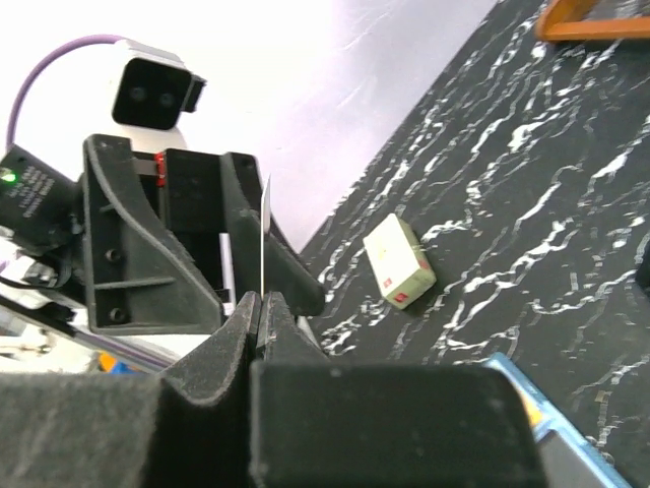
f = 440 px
The straight-line distance between the surface at column 380, row 324 and the surface at column 506, row 70 is 0.38 m.
The distance from the surface at column 476, row 252 to the surface at column 189, row 323 is 0.38 m.
Looking through the camera, the surface at column 611, row 323 is about 0.35 m away.
Of the surface at column 506, row 70 and the surface at column 115, row 108, the one sitting further away is the surface at column 506, row 70.
Of the surface at column 189, row 323 and the surface at column 476, row 252, the one sitting further away is the surface at column 476, row 252.
Seen from the camera, of the surface at column 142, row 268 and the surface at column 380, row 324 the further one is the surface at column 380, row 324.
